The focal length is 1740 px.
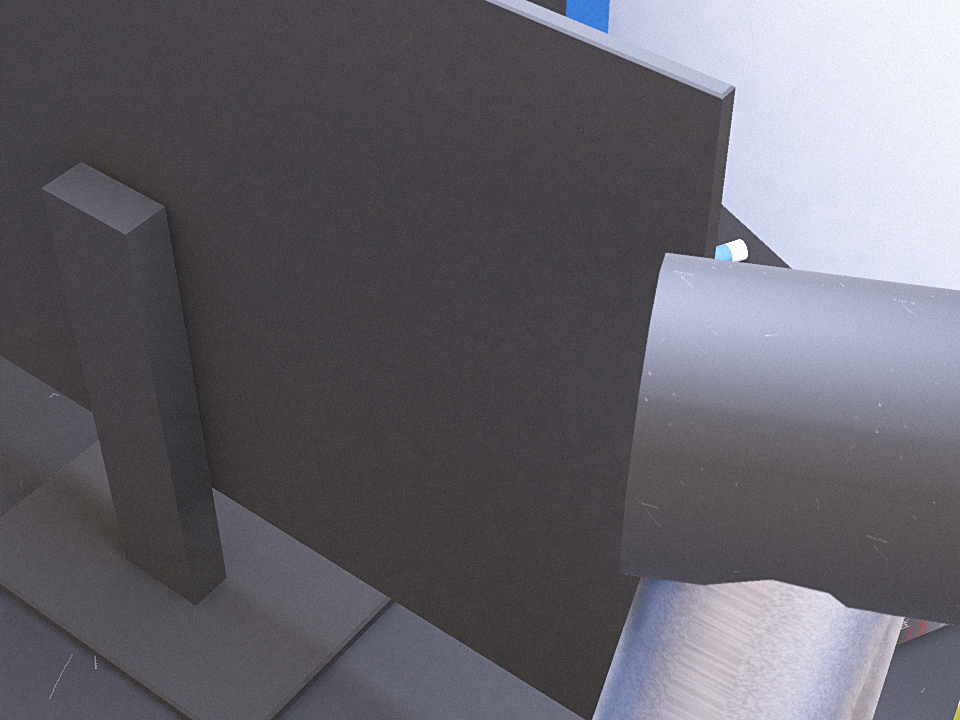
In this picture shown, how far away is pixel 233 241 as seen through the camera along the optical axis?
0.776 metres

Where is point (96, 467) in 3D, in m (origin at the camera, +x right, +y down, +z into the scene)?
(-0.230, 0.064, 1.042)

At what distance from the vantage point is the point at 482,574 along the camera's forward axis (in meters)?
0.807

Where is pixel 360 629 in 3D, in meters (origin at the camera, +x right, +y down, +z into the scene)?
(-0.066, 0.149, 0.958)

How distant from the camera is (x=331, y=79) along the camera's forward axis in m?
0.666

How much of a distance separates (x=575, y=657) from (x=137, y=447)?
0.259 m

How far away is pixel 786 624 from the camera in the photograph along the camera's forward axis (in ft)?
1.453

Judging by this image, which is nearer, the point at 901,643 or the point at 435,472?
the point at 435,472

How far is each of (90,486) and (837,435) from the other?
2.275 feet

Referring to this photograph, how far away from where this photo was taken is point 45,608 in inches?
38.04

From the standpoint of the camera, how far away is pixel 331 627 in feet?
3.138

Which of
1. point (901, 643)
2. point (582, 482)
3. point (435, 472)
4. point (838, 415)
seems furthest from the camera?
point (901, 643)

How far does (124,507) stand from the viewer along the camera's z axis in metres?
0.951

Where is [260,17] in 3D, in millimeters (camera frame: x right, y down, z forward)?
(-85, -132, 671)

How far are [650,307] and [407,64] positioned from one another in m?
0.125

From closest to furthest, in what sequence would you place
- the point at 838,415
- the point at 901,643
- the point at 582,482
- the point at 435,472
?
the point at 838,415, the point at 582,482, the point at 435,472, the point at 901,643

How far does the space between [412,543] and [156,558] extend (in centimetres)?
19.9

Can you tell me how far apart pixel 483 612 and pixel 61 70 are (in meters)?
0.318

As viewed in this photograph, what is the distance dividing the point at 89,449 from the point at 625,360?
497mm

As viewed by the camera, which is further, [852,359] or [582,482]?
[582,482]

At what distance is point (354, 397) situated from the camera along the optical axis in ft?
2.586

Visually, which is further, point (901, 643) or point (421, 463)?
point (901, 643)

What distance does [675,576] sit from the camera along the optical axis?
44.7 cm
